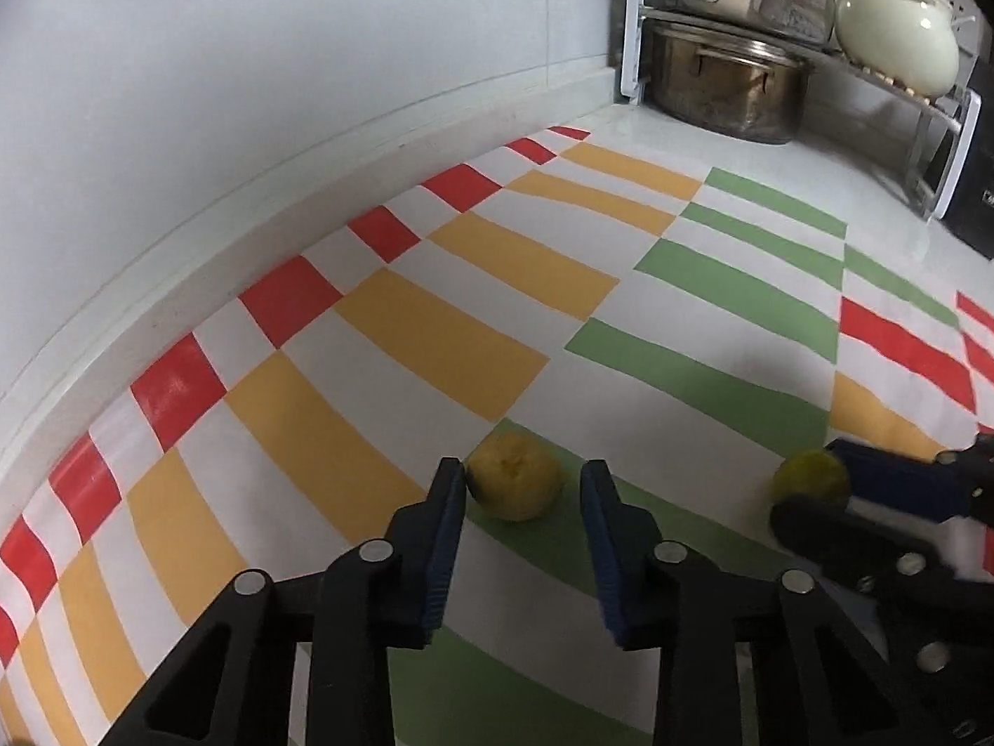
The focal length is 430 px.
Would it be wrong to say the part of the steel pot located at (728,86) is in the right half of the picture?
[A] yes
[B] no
[B]

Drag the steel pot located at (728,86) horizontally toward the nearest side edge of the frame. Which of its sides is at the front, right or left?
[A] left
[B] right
[B]

